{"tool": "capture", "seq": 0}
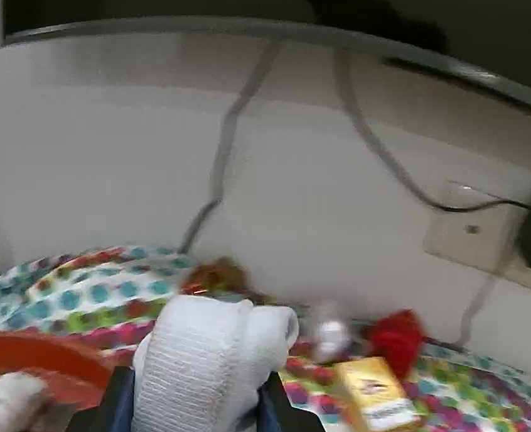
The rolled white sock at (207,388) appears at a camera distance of 10 centimeters.
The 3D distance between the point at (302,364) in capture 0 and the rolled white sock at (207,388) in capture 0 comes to 32 centimeters.
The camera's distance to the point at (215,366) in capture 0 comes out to 10 centimeters.
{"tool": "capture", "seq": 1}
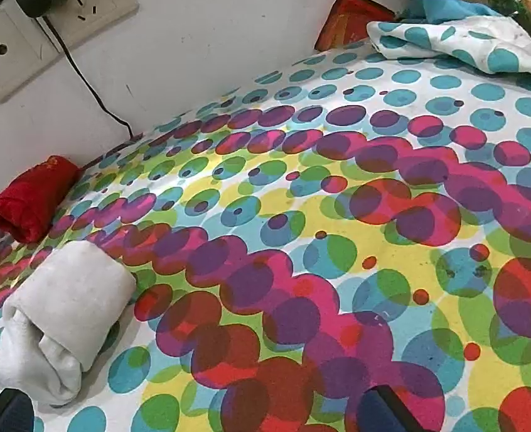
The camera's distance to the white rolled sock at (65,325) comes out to 15 centimeters.
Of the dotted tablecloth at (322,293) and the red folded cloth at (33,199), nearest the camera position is the dotted tablecloth.
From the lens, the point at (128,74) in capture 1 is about 34 centimeters away.
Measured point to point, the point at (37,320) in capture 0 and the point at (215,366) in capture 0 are 36 centimeters apart.
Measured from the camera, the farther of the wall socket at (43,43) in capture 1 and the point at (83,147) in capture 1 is the point at (83,147) in capture 1.
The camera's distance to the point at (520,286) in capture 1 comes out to 12 centimeters.
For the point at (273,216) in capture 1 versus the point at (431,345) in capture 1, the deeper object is the point at (273,216) in capture 1.
